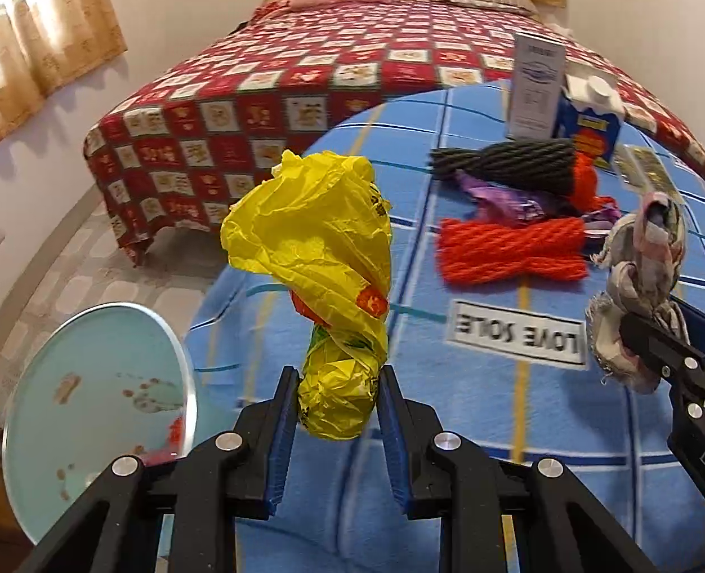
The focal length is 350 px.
Next: depth of pixel (213, 131) minus depth of pixel (275, 344). I need it in cm. 48.7
Next: depth of pixel (300, 81) minus depth of pixel (354, 432). I need it in cm. 46.4
Next: depth of pixel (76, 278) minus depth of pixel (273, 325). I need it in cm. 96.2
How far does the camera sit from pixel (309, 17)? I need it in cm. 129.7
